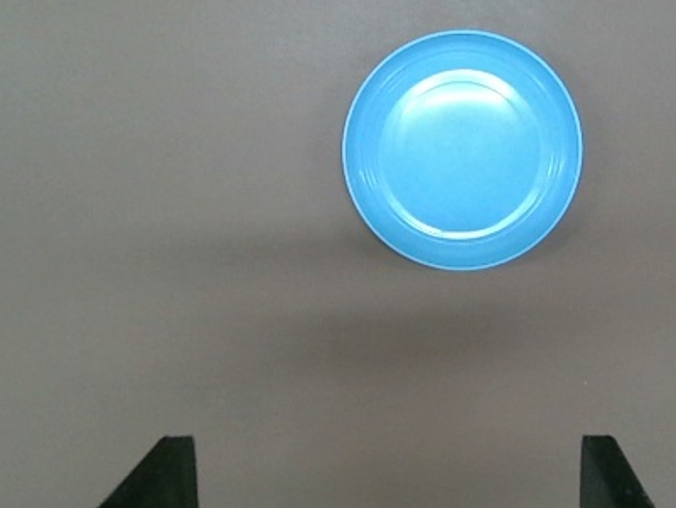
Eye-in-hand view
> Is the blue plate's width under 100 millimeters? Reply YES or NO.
NO
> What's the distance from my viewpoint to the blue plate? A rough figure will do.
551 millimeters
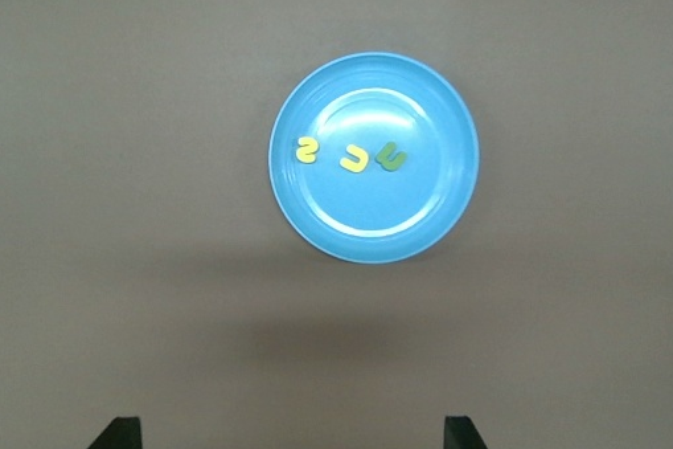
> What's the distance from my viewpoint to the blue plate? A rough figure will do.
497 millimeters
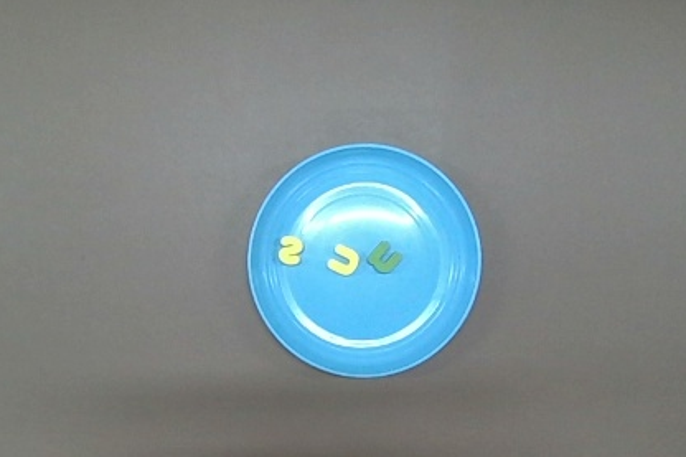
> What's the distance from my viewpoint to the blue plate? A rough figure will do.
557 millimeters
